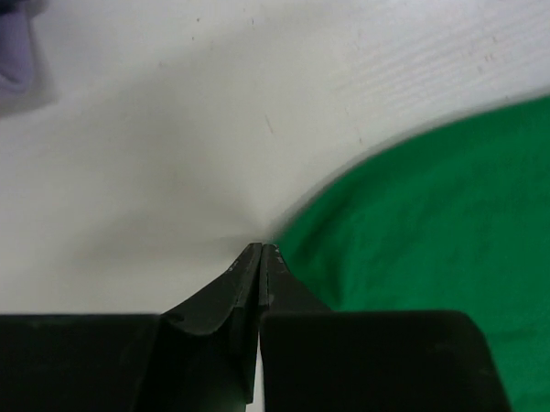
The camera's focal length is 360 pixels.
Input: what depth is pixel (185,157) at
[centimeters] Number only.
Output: 14.7
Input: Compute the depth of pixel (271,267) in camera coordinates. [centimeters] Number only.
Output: 11.1
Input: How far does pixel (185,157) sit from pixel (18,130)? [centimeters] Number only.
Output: 6.9
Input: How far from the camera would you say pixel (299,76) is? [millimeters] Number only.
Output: 132
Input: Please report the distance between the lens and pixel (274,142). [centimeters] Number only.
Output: 14.3
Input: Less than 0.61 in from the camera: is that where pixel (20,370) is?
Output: No.
